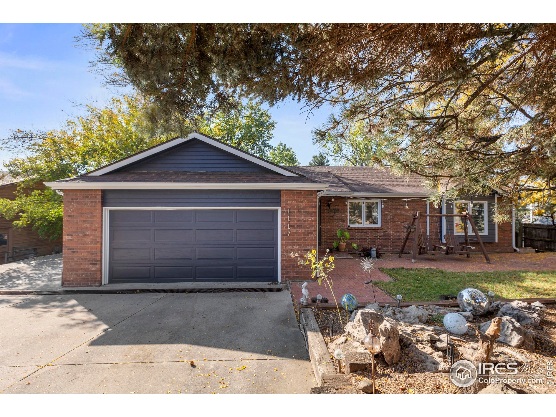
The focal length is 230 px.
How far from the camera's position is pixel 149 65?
10.8ft

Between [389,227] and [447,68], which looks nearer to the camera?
[447,68]

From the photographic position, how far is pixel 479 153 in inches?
163

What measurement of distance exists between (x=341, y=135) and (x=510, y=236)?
42.1ft

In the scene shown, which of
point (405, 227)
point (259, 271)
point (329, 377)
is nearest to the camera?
point (329, 377)

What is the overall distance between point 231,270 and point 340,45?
219 inches

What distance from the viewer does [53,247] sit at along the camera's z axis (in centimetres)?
1452

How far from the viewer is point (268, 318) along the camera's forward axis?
4.27 metres

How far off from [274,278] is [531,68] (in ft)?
21.0

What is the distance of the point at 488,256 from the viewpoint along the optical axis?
10000 millimetres

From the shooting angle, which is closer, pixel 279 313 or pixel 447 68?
pixel 447 68

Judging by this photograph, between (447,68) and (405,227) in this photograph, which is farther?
(405,227)

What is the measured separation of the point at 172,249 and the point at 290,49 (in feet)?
18.1

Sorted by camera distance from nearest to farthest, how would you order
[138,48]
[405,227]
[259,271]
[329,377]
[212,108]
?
[329,377], [138,48], [212,108], [259,271], [405,227]

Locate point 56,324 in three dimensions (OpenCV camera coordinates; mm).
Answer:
(-3953, 2068, 4168)

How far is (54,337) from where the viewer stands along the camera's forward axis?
147 inches

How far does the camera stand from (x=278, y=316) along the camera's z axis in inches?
172

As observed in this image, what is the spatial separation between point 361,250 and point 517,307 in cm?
643

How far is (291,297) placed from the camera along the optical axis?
5297mm

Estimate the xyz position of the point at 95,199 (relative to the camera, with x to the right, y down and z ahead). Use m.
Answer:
(-4.84, -0.25, 6.20)

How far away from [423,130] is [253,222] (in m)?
4.44

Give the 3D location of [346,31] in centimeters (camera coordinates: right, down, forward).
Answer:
(98, -253, 333)

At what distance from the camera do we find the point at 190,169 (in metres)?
7.29
